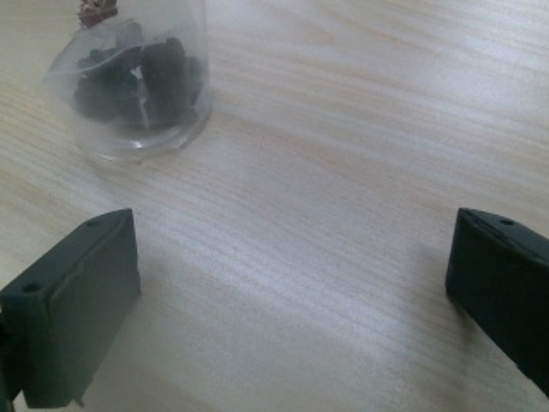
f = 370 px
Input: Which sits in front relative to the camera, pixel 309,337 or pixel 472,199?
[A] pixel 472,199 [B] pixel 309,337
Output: B
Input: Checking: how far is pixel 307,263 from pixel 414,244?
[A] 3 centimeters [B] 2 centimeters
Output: A
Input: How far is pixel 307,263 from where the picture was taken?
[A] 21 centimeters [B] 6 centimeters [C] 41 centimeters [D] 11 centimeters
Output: D
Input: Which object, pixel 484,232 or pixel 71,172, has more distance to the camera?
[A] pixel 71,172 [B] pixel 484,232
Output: A
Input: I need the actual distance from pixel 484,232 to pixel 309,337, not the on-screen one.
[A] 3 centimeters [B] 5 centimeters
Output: B
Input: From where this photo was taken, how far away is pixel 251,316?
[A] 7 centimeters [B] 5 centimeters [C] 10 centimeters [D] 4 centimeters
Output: C
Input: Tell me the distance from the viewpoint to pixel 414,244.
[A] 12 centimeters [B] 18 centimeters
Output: A
